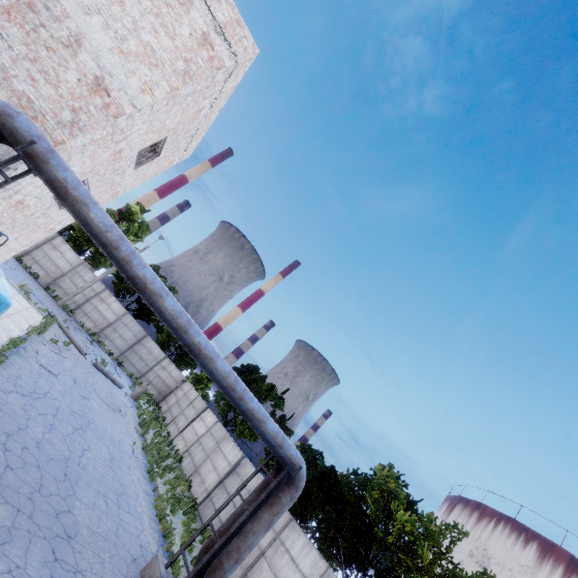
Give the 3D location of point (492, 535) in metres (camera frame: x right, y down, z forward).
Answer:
(38.67, 46.86, 60.06)

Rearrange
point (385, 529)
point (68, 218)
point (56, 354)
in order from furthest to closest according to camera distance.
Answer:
point (56, 354) → point (68, 218) → point (385, 529)

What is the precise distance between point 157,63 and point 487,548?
83.9 meters

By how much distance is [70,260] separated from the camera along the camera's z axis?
29.8 m

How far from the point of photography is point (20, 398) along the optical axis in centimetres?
1089

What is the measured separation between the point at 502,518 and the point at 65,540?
8100 cm

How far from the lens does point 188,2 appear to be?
10.1m

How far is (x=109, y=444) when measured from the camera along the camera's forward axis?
1445 centimetres

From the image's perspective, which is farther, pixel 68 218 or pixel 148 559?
pixel 68 218

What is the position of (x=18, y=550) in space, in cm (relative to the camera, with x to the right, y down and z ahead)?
(-530, 514, 631)

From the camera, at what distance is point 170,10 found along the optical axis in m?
9.83

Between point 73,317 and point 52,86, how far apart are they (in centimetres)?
2595

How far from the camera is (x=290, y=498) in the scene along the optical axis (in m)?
9.60

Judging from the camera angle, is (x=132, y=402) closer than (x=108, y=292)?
Yes

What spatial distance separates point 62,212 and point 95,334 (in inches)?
771

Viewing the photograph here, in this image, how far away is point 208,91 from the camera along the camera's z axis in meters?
11.7

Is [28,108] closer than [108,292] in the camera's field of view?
Yes

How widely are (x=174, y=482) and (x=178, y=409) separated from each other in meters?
13.2

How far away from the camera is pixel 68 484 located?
31.1 ft

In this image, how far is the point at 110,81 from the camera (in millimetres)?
9160

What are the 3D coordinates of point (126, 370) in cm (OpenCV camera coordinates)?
(-1580, 806, 3209)

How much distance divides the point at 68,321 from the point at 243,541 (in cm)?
2502

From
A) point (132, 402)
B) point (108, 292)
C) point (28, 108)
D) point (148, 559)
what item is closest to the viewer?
point (28, 108)
